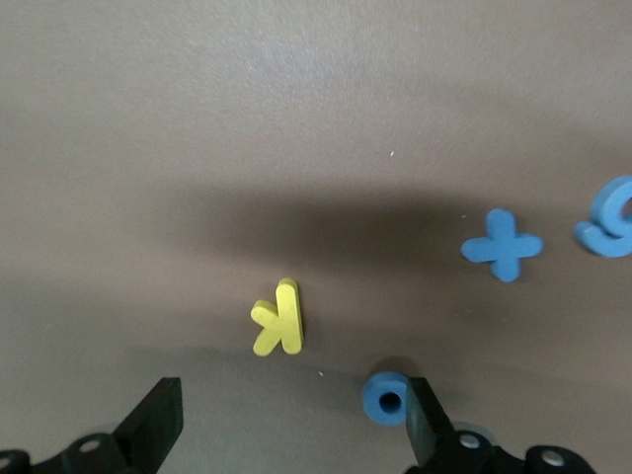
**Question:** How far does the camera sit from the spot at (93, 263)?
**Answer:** 17.3 cm.

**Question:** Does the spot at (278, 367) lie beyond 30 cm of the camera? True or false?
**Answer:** False.

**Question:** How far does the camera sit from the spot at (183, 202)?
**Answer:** 16.4 cm.

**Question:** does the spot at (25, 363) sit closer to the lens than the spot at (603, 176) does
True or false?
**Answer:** False.

